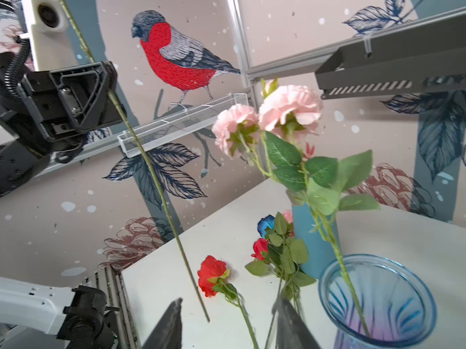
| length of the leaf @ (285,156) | 1.5 inches. |
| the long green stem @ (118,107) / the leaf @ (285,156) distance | 8.2 inches. |
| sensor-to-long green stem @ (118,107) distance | 10.9 inches. |
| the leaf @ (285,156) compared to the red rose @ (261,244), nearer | The leaf. |
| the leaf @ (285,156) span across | 1.1 inches. |
